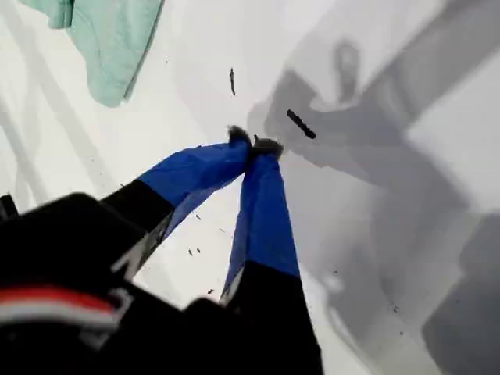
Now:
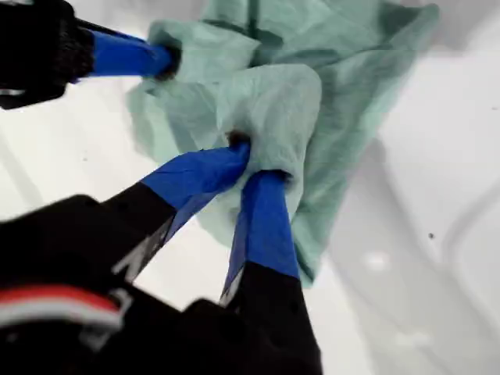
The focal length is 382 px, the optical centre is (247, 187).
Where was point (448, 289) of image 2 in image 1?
out of view
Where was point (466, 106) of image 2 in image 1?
out of view
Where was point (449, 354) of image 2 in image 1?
out of view
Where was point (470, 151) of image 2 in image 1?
out of view
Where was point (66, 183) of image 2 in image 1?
out of view
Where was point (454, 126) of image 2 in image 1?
out of view
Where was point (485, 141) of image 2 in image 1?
out of view
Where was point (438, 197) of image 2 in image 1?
out of view
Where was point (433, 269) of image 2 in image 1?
out of view
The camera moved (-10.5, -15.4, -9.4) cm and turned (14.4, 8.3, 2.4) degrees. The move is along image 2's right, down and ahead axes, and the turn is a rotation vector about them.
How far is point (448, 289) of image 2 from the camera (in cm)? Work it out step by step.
Same point in image 1: out of view, so can't triangulate
Depth by eye ~ 22.6 cm
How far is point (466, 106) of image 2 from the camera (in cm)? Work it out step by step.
Same point in image 1: out of view, so can't triangulate
Depth by eye ~ 20.2 cm
